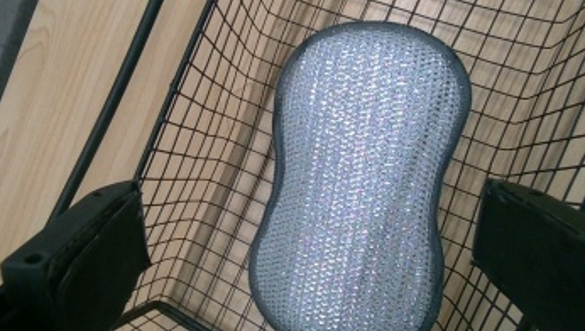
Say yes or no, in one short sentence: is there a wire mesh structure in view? Yes, a dark wire mesh is in view.
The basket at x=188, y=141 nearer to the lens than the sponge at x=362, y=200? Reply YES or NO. NO
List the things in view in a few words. Silvery sponge, black wire basket, gripper fingers, wood-look surface
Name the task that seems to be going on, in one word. Grasping
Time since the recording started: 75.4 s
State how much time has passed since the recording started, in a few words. 75.4 s
